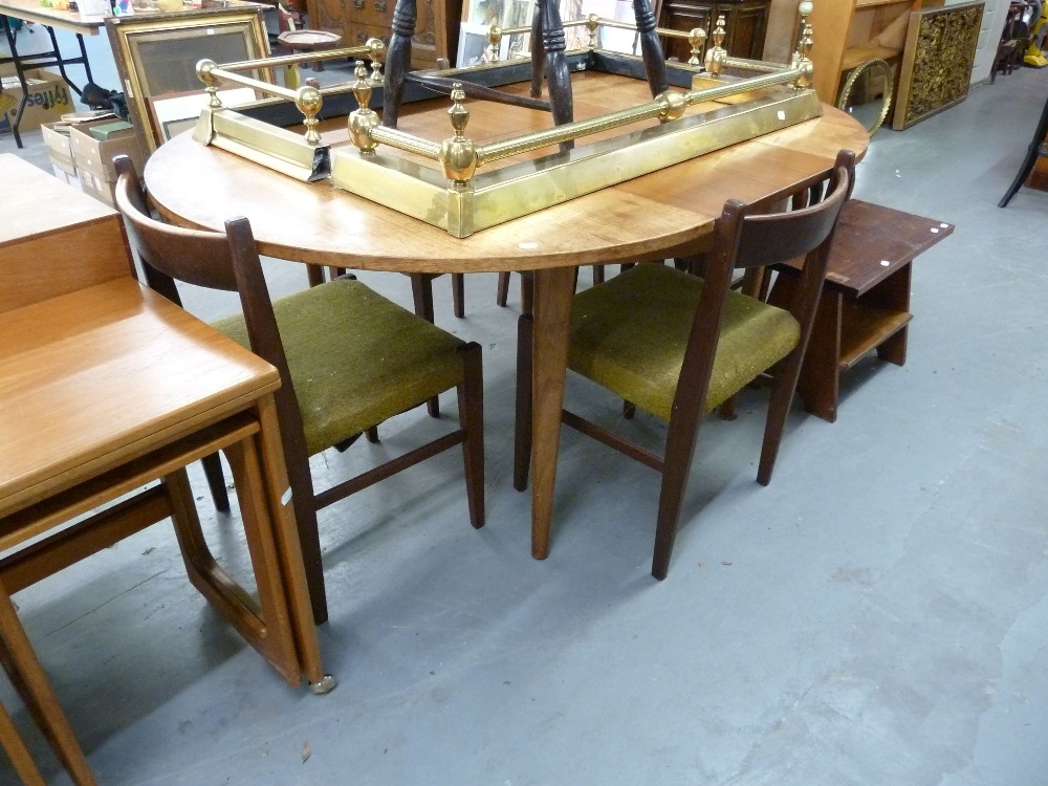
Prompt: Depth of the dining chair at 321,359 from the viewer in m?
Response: 1.93 m

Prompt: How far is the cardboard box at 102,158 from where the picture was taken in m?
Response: 3.68 m

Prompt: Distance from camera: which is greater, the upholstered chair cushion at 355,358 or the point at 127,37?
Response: the point at 127,37

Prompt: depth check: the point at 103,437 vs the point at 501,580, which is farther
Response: the point at 501,580

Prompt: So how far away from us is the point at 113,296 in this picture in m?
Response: 1.70 m

